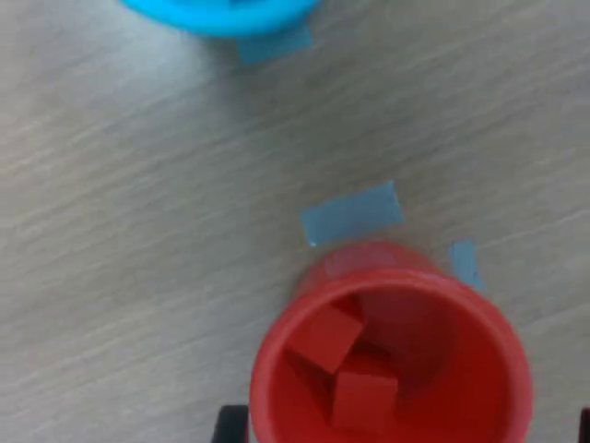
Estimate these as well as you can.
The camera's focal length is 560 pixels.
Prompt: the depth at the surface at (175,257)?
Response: Roughly 0.261 m from the viewpoint.

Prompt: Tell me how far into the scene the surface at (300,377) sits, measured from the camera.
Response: Depth: 0.248 m.

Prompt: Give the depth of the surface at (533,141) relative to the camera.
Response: Estimated at 0.241 m.

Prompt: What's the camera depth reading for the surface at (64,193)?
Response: Estimated at 0.256 m.

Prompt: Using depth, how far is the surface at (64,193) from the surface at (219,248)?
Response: My estimate is 0.074 m.

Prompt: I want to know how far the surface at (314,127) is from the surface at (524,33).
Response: approx 0.092 m

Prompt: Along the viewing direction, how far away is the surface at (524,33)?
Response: 0.231 m or so.

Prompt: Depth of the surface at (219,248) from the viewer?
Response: Depth: 0.259 m.

